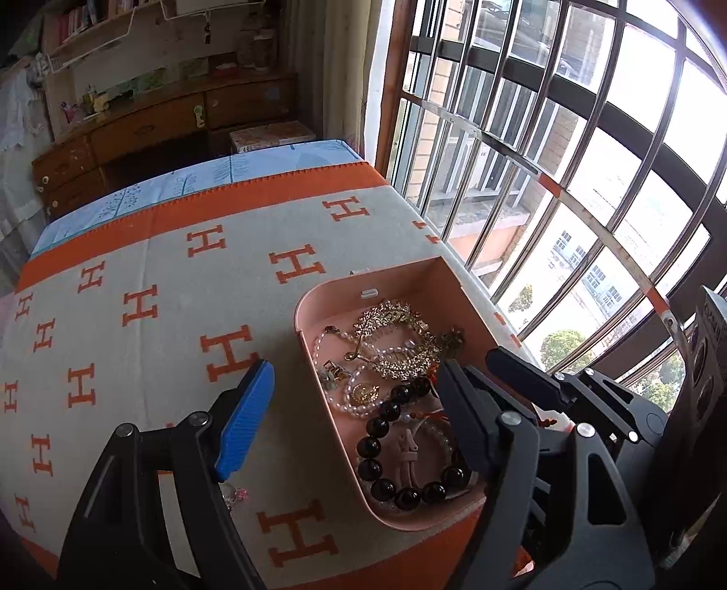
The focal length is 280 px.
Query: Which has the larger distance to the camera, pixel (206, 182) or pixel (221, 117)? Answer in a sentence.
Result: Between pixel (206, 182) and pixel (221, 117), the greater distance from the camera belongs to pixel (221, 117).
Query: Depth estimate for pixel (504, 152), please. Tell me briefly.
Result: Pixel (504, 152) lies at roughly 47.7 cm from the camera.
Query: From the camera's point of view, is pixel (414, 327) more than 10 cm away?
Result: Yes
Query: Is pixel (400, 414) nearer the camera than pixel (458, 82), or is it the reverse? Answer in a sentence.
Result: Comparing pixel (400, 414) and pixel (458, 82), the smaller distance from the camera belongs to pixel (400, 414).
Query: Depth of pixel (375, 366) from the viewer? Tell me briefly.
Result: The photo places pixel (375, 366) at a depth of 20.2 cm.
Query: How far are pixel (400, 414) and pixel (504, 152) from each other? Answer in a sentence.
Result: The direct distance between pixel (400, 414) and pixel (504, 152) works out to 55.1 cm.
